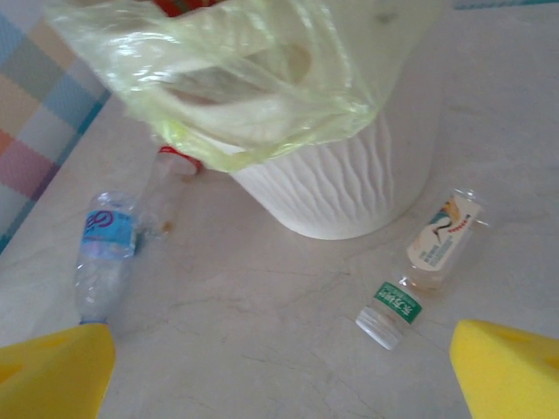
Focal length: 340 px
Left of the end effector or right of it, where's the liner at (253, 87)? Left
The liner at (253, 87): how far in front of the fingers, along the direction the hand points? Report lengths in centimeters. About 10cm
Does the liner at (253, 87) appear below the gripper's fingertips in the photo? No
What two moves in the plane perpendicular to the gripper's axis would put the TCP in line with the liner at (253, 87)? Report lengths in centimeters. Left 1cm, up 5cm
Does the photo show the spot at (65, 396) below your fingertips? Yes
